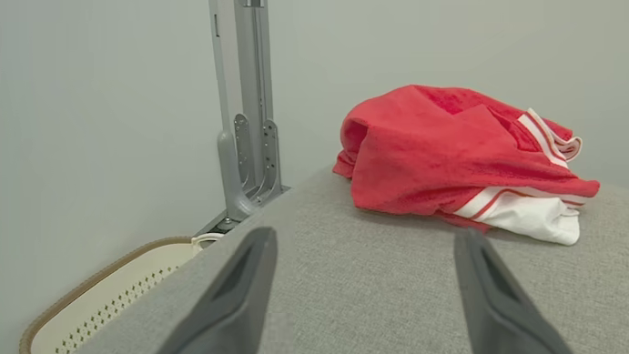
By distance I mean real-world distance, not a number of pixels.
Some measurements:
Distance of the point at 322,348 relative to the point at 148,268? Use a full sentence. -> As the crow flies, the point at 148,268 to the point at 322,348 is 49.2 centimetres.
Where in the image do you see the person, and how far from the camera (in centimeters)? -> I don't see the person anywhere in the frame.
Find the garment. Give the pixel, then the depth in centimeters. -> 442,150, 33.9 centimetres
